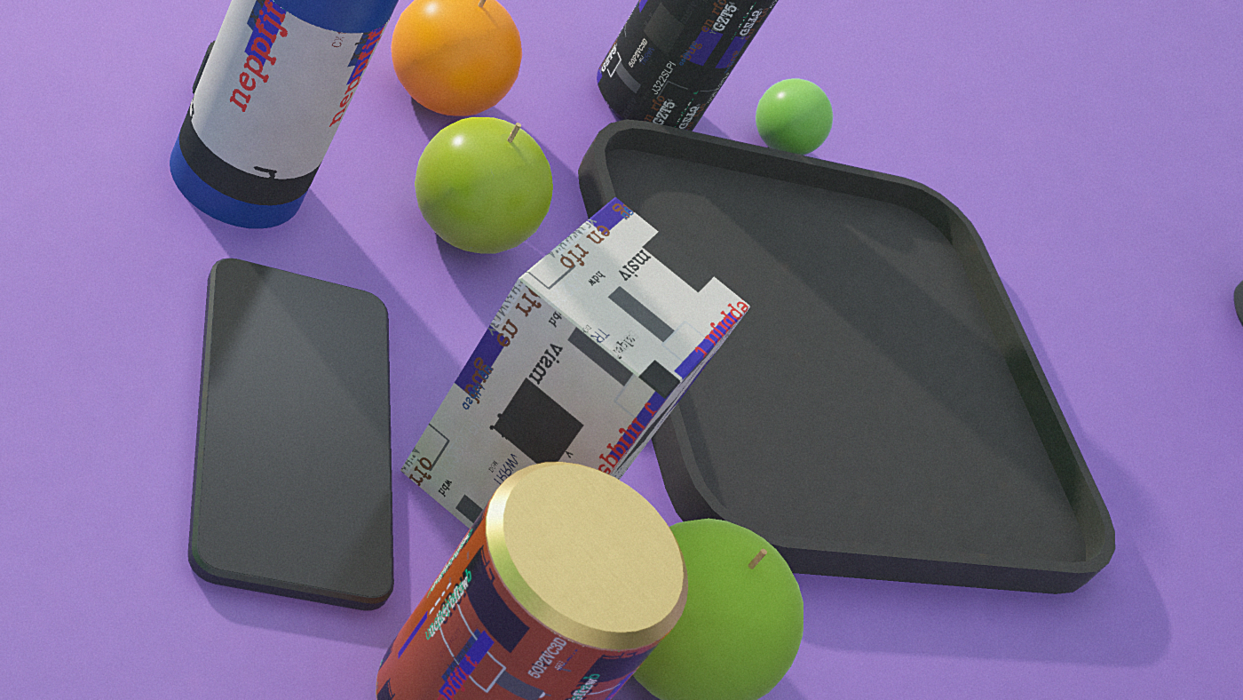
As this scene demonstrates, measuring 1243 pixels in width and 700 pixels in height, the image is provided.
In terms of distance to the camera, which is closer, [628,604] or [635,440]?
[628,604]

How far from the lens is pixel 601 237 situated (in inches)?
26.67

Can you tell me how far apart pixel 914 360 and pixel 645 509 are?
13.74 inches

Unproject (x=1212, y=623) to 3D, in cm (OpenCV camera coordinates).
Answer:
(29.8, 13.8, 89.7)

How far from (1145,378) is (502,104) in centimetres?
40.2

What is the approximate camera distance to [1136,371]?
1.018 meters

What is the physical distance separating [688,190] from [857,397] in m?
0.143

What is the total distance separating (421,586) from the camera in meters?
0.685

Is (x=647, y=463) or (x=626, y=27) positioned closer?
(x=647, y=463)

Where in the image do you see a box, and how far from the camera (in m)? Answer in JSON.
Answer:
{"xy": [576, 362], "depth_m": 0.647}

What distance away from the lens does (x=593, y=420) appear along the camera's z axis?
0.656 metres

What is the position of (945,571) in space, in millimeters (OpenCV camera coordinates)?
(148, 101, 813)

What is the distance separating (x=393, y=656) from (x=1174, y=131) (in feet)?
2.666

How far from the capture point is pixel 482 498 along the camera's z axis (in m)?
0.703

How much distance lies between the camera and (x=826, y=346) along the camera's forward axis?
896mm

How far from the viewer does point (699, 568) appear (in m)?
0.667

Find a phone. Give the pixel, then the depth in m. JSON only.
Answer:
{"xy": [293, 439], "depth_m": 0.693}

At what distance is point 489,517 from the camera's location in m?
0.578

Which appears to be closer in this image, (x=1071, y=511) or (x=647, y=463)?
(x=647, y=463)
